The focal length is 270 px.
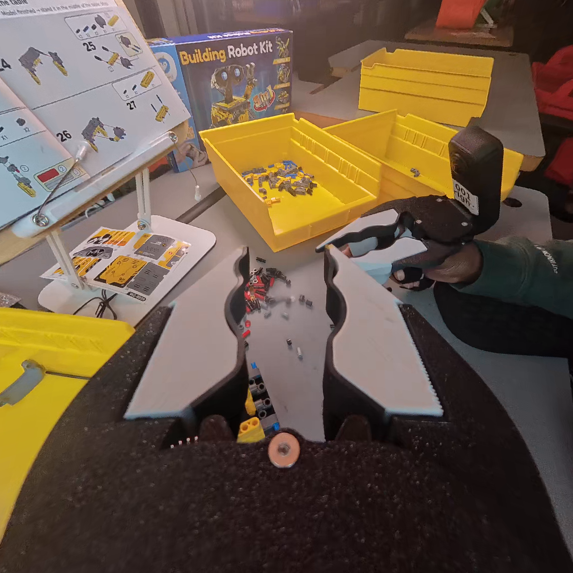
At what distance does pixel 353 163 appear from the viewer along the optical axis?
1.567 ft

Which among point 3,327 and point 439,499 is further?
point 3,327

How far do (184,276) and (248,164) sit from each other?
1.061 ft

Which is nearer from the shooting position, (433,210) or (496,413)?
(496,413)

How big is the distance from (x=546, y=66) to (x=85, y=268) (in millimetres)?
1680

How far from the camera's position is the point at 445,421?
0.202 feet

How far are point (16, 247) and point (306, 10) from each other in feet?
2.610

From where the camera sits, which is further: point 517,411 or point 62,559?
point 517,411

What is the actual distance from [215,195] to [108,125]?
270mm

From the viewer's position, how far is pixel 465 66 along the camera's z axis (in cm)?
68.4

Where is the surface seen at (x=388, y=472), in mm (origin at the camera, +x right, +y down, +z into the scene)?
(18, 33, 50)

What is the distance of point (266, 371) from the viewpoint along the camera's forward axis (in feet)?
1.048

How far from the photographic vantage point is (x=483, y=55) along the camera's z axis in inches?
45.38

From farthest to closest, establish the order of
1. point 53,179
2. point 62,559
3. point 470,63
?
point 470,63 → point 53,179 → point 62,559

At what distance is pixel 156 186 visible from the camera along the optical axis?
58.6cm

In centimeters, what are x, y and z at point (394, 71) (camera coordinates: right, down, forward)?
(24.8, -49.3, 60.3)

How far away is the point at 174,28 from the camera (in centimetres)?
49.6

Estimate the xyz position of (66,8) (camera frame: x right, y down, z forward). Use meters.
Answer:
(-0.222, -0.281, 0.271)

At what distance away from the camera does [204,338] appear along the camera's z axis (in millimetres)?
83

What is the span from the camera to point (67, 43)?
0.876ft

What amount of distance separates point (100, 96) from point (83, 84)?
16 millimetres

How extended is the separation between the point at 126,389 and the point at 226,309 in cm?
3.5

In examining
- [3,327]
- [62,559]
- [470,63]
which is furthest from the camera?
[470,63]
